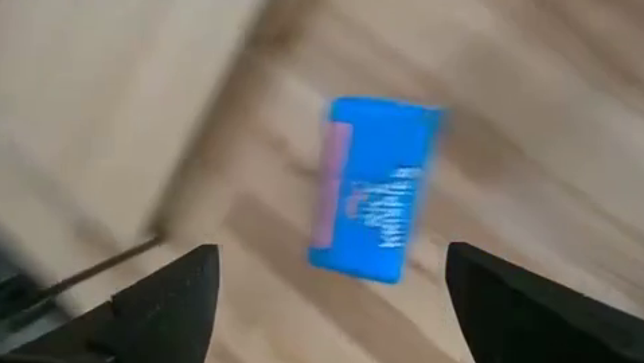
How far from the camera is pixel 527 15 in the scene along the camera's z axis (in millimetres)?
260

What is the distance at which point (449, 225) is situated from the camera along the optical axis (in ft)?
0.961

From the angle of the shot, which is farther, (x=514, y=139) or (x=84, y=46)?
(x=84, y=46)

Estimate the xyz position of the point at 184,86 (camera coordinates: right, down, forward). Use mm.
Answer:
(-90, -62, 280)

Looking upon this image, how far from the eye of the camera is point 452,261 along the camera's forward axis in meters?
0.105

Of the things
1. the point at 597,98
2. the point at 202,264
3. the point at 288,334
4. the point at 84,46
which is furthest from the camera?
the point at 288,334

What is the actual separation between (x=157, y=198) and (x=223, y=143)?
6.4 centimetres

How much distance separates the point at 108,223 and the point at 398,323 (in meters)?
0.226

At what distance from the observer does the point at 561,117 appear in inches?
10.41

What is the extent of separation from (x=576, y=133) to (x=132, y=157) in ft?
0.937

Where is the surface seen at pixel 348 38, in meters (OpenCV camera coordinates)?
(0.017, -0.094, 0.291)

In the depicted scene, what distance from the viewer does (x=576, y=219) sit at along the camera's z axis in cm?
27.1

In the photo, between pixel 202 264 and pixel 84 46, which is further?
pixel 84 46

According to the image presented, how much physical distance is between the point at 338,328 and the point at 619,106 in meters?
0.230

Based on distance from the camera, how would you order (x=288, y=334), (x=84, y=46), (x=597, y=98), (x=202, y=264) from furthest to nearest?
(x=288, y=334)
(x=84, y=46)
(x=597, y=98)
(x=202, y=264)

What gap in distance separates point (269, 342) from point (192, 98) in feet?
0.656

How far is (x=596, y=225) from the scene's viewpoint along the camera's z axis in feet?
0.881

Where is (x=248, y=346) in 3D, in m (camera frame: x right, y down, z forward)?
(-0.061, 0.136, 0.355)

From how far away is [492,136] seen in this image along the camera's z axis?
277mm

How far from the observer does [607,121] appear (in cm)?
25.8

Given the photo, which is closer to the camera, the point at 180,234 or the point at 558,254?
the point at 558,254

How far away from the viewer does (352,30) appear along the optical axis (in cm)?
29.0

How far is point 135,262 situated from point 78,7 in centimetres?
21.0
